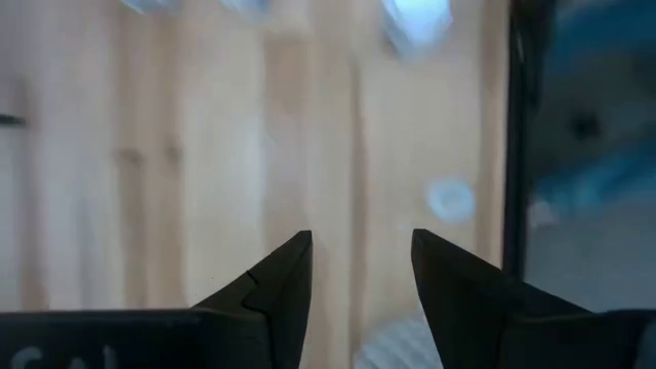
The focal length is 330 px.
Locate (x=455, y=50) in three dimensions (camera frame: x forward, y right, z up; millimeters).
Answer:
(302, 114, 126)

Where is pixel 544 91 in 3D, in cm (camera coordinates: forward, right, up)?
(31.1, 20.2, 9.1)

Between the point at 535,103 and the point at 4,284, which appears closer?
the point at 535,103

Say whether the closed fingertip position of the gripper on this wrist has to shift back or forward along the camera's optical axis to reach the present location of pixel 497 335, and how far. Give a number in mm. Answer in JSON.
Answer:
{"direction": "back", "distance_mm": 50}

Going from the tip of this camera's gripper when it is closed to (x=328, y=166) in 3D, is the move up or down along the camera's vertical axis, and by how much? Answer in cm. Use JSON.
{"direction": "up", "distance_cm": 4.0}

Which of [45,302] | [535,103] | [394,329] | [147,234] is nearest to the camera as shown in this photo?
[535,103]

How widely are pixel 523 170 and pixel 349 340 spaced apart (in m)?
0.23

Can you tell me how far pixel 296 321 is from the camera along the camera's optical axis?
3.14 inches

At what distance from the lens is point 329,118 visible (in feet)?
1.06

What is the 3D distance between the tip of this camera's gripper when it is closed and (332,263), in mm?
231

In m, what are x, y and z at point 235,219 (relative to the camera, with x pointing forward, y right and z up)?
(0.343, -0.099, -0.033)

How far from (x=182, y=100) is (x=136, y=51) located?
0.07m

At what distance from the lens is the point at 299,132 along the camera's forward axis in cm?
32.7

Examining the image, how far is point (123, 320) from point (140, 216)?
0.37 meters

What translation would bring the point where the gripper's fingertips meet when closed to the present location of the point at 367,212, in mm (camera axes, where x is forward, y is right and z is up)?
(215, 25, -5)

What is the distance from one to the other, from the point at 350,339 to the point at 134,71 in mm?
358

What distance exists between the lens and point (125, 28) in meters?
0.34

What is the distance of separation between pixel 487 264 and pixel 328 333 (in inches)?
11.59

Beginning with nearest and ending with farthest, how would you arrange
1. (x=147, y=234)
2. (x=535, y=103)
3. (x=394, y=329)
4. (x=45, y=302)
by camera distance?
(x=535, y=103) < (x=394, y=329) < (x=147, y=234) < (x=45, y=302)

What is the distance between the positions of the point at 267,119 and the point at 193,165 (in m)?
0.09

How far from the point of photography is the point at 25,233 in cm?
37.9

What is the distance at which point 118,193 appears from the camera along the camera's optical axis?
14.14 inches

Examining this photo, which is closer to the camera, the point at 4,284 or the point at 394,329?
the point at 394,329

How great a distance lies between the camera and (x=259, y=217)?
339 millimetres

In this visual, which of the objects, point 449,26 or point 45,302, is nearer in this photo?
point 449,26

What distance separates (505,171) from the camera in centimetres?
30.5

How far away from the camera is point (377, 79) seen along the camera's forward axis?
0.31m
